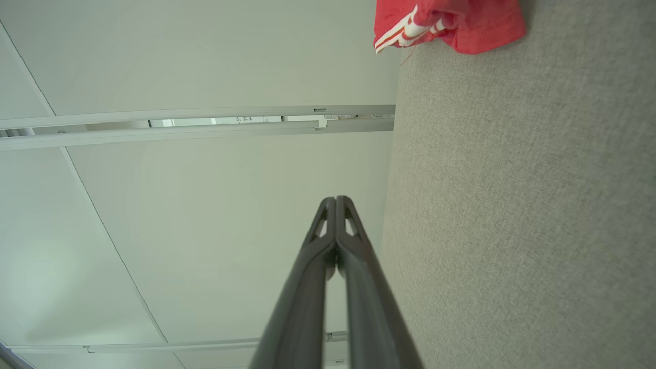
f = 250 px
Between the spot at (x=499, y=205) and the spot at (x=372, y=120), how far is it? (in mm) -> 613
Which is closer: the spot at (x=111, y=148), the spot at (x=499, y=205)? -> spot at (x=499, y=205)
Between the spot at (x=551, y=309) and the spot at (x=96, y=212), which is nearer the lens? -> spot at (x=551, y=309)
Checking: how far is the spot at (x=291, y=24) from my camera right now? (in mm) -> 633
